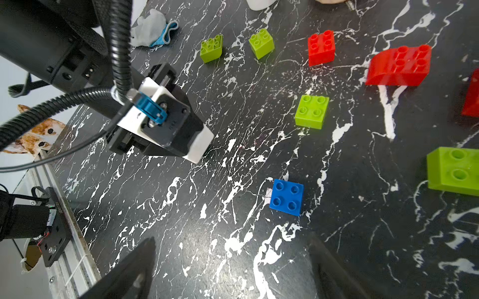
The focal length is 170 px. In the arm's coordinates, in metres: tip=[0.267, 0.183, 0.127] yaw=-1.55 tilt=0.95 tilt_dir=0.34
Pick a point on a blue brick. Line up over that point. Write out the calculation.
Blue brick: pixel (286, 197)
Going straight down, the gripper lands at: (274, 239)
Offset right in the picture ≈ 0.021 m
Offset up in the picture ≈ 0.040 m
Picture right, in the arm's axes = (cos(yaw), sin(yaw)) = (cos(-1.55), sin(-1.55)) = (0.021, -1.000)
Picture up, in the arm's axes = (-sin(yaw), cos(yaw)) = (1.000, 0.021)
Move = offset right * picture right + offset up * picture up = 0.021 * (0.021, -1.000) + 0.040 * (1.000, 0.021) = (0.040, -0.020) m
Target = tip + move = (0.267, 0.183) + (0.040, -0.020) = (0.307, 0.163) m
Length of the move = sqrt(0.040^2 + (-0.020)^2) = 0.045 m
Already lined up (within 0.02 m)? 0.045 >= 0.02, so no
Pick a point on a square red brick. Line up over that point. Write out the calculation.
Square red brick: pixel (321, 48)
Going straight down, the gripper lands at: (274, 239)
Offset right in the picture ≈ 0.089 m
Offset up in the picture ≈ 0.218 m
Picture right, in the arm's axes = (cos(yaw), sin(yaw)) = (cos(-1.55), sin(-1.55)) = (0.021, -1.000)
Picture up, in the arm's axes = (-sin(yaw), cos(yaw)) = (1.000, 0.021)
Move = offset right * picture right + offset up * picture up = 0.089 * (0.021, -1.000) + 0.218 * (1.000, 0.021) = (0.220, -0.084) m
Target = tip + move = (0.267, 0.183) + (0.220, -0.084) = (0.487, 0.099) m
Length of the move = sqrt(0.220^2 + (-0.084)^2) = 0.235 m
Already lined up (within 0.02 m)? 0.235 >= 0.02, so no
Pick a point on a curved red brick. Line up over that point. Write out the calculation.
Curved red brick: pixel (399, 66)
Going straight down, the gripper lands at: (274, 239)
Offset right in the picture ≈ 0.150 m
Offset up in the picture ≈ 0.155 m
Picture right, in the arm's axes = (cos(yaw), sin(yaw)) = (cos(-1.55), sin(-1.55)) = (0.021, -1.000)
Picture up, in the arm's axes = (-sin(yaw), cos(yaw)) = (1.000, 0.021)
Move = offset right * picture right + offset up * picture up = 0.150 * (0.021, -1.000) + 0.155 * (1.000, 0.021) = (0.158, -0.147) m
Target = tip + move = (0.267, 0.183) + (0.158, -0.147) = (0.425, 0.036) m
Length of the move = sqrt(0.158^2 + (-0.147)^2) = 0.216 m
Already lined up (within 0.02 m)? 0.216 >= 0.02, so no
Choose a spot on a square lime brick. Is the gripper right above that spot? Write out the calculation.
Square lime brick: pixel (310, 111)
Going straight down, the gripper lands at: (274, 239)
Offset right in the picture ≈ 0.061 m
Offset up in the picture ≈ 0.132 m
Picture right, in the arm's axes = (cos(yaw), sin(yaw)) = (cos(-1.55), sin(-1.55)) = (0.021, -1.000)
Picture up, in the arm's axes = (-sin(yaw), cos(yaw)) = (1.000, 0.021)
Move = offset right * picture right + offset up * picture up = 0.061 * (0.021, -1.000) + 0.132 * (1.000, 0.021) = (0.133, -0.058) m
Target = tip + move = (0.267, 0.183) + (0.133, -0.058) = (0.400, 0.125) m
Length of the move = sqrt(0.133^2 + (-0.058)^2) = 0.145 m
Lined up (within 0.02 m)? 0.145 >= 0.02, so no
